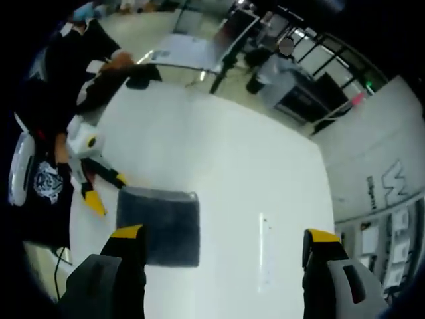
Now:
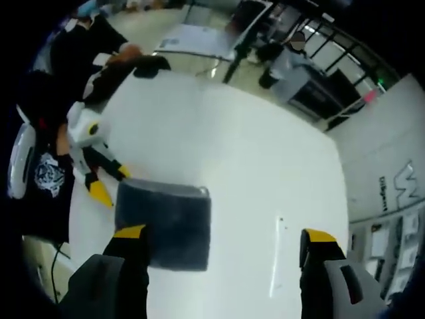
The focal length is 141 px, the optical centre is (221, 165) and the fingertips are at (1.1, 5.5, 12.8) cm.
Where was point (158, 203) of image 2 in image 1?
[153, 208]
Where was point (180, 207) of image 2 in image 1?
[173, 211]
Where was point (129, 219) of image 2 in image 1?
[128, 223]
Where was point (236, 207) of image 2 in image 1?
[222, 210]
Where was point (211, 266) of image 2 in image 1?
[202, 263]
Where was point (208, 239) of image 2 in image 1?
[198, 238]
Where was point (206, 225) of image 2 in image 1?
[196, 226]
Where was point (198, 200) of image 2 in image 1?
[188, 204]
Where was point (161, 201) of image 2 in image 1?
[155, 205]
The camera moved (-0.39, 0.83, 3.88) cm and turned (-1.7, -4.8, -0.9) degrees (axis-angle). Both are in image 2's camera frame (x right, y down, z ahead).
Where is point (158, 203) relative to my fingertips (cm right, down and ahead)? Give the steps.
Same point in image 1: (153, 208)
Lens distortion: too large to triangulate
Estimated depth ≈ 23.3 cm
Right of the camera ≈ -11.5 cm
Down from the camera ≈ 7.0 cm
Offset = (right, down, depth) − fingertips = (-11.5, 7.0, 23.3) − (1.1, 5.5, 12.8) = (-12.6, 1.5, 10.5) cm
Between the fingers? no
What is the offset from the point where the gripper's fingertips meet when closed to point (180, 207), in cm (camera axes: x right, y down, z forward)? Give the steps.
Same point in image 1: (173, 211)
Lens distortion: small
With the camera's turn undone = (173, 211) rotated by (1.7, 4.8, 0.9) degrees = (186, 205)
Shift in x = 186 − 180 = 6 px, too small to triangulate
Estimated depth ≈ 23.9 cm
Right of the camera ≈ -7.2 cm
Down from the camera ≈ 7.6 cm
Offset = (right, down, depth) − fingertips = (-7.2, 7.6, 23.9) − (1.1, 5.5, 12.8) = (-8.3, 2.1, 11.1) cm
Between the fingers? no
